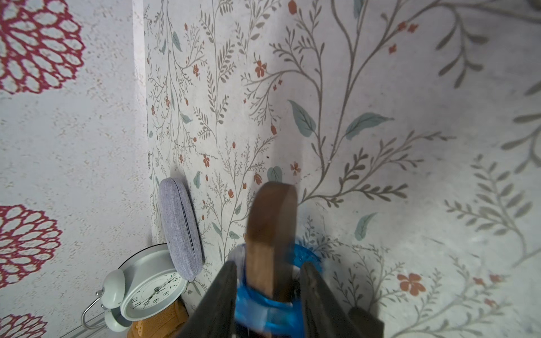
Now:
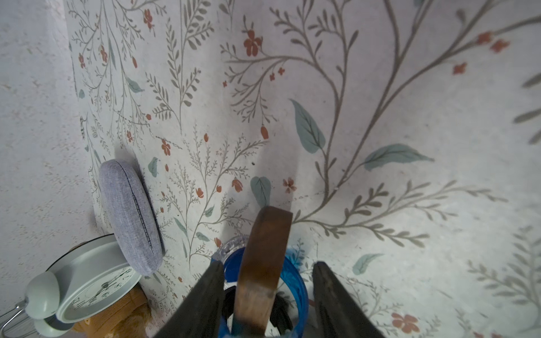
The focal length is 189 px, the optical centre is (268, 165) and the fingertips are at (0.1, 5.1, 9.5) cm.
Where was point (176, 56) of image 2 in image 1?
[213, 90]
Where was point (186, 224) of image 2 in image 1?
[221, 226]
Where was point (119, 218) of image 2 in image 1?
[171, 223]
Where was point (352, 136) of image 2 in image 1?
[333, 116]
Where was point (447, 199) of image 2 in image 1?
[412, 148]
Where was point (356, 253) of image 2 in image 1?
[355, 217]
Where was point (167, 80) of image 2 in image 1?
[207, 108]
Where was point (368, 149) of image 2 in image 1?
[346, 123]
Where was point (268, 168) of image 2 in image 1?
[279, 157]
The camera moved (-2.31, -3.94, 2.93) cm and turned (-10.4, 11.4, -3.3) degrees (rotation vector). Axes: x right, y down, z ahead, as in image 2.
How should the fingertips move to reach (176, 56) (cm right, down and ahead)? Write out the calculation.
Match in image 1: (213, 90)
Lens distortion: small
Corrected for the turn = (213, 90) rotated by (10.4, -11.4, 3.3) degrees = (167, 33)
Parallax in y = 33 - 56 = -23 px
Pixels from centre = 33 - 165 = -132 px
Depth = (focal length · move down - pixels from centre · move ahead) / parallax = (189 · (-3.94) - (-132) · 2.93) / (-23) = (-744.66 - (-386.76)) / (-23) = -357.9 / (-23) = 15.6 cm
Right of the camera ≈ -7.6 cm
Down from the camera ≈ -8.4 cm
Offset = (right, down, depth) - fingertips = (-7.6, -8.4, 15.6) - (0.1, 5.1, 9.5) = (-7.7, -13.5, 6.1) cm
Would closing now pinch that exact spot? no
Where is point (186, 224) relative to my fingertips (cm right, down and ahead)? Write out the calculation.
Match in image 1: (221, 226)
Lens distortion: small
Corrected for the turn = (221, 226) rotated by (10.4, -11.4, 3.3) degrees = (179, 189)
Parallax in y = 189 - 224 = -35 px
Pixels from centre = 189 - 165 = 24 px
Depth = (focal length · move down - pixels from centre · move ahead) / parallax = (189 · (-3.94) - 24 · 2.93) / (-35) = (-744.66 - 70.32) / (-35) = -814.98 / (-35) = 23.3 cm
Right of the camera ≈ -10.1 cm
Down from the camera ≈ 6.8 cm
Offset = (right, down, depth) - fingertips = (-10.1, 6.8, 23.3) - (0.1, 5.1, 9.5) = (-10.2, 1.7, 13.8) cm
Would closing now pinch that exact spot? no
